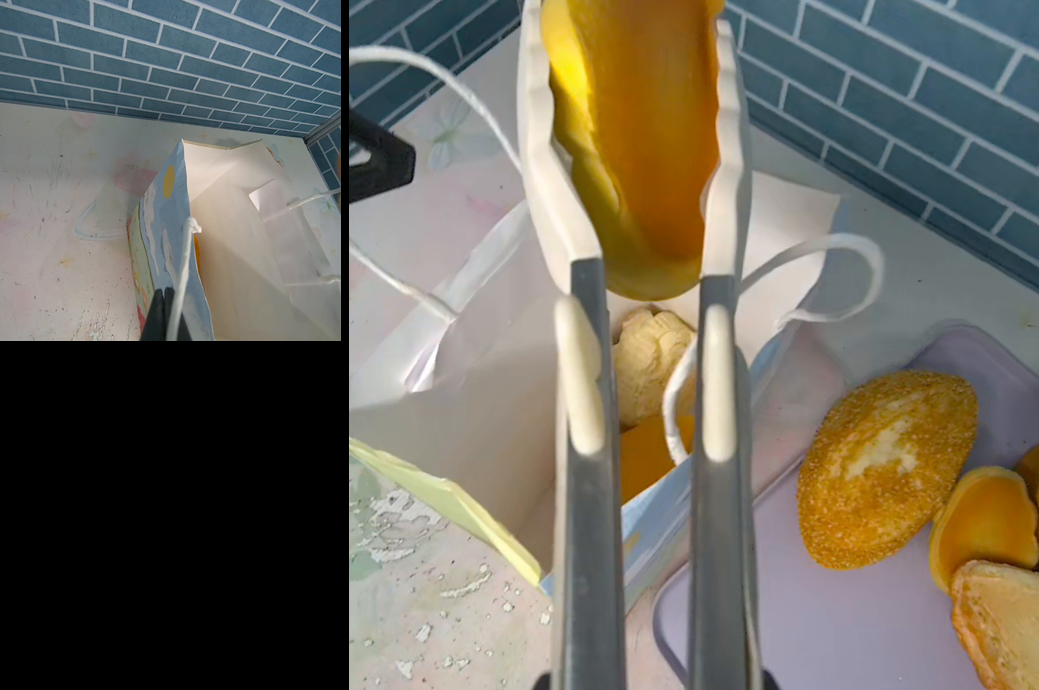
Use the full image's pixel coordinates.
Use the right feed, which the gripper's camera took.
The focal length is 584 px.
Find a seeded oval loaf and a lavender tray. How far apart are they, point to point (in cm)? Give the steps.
Seeded oval loaf: at (884, 467), depth ~ 41.9 cm
Lavender tray: at (836, 679), depth ~ 42.5 cm
Gap across the image ~ 14.8 cm
Depth gap = 42.5 - 41.9 = 0.6 cm
Total distance = sqrt(gap across the image**2 + depth gap**2) = sqrt(14.8**2 + 0.6**2) = 14.8 cm
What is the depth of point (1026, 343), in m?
0.52
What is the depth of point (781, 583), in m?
0.45
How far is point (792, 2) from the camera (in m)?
0.54
